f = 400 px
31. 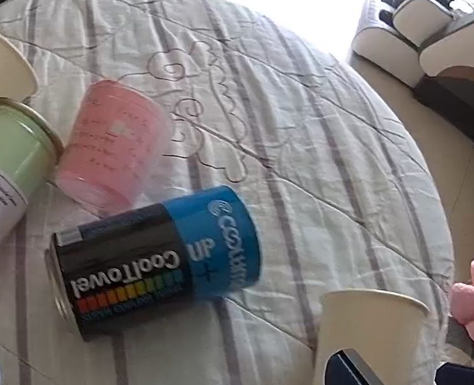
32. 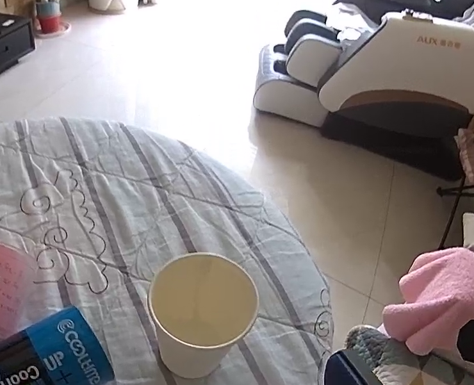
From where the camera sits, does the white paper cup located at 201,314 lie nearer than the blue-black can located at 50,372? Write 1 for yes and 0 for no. 0
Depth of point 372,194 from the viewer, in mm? Its depth is about 1634 millimetres.
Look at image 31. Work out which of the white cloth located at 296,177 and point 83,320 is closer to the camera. Point 83,320 is nearer the lens.
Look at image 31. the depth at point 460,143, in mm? 1593 millimetres or so.
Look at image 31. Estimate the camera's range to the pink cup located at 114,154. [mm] Roughly 227 millimetres from the viewpoint.
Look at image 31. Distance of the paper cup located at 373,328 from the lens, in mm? Approximately 205 millimetres.
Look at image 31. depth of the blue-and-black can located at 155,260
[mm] Roughly 193 millimetres from the viewpoint.
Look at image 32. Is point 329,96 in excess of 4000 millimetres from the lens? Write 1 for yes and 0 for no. 0
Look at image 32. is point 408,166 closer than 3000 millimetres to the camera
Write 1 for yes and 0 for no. 1
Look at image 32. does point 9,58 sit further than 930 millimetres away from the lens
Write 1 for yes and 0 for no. 1
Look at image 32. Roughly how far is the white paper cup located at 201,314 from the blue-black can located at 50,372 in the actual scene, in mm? Estimated: 124 millimetres.
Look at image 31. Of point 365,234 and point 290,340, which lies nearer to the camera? Point 290,340 is closest.
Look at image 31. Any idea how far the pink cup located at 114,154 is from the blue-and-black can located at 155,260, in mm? 74 millimetres
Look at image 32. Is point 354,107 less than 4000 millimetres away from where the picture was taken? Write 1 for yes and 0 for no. 1
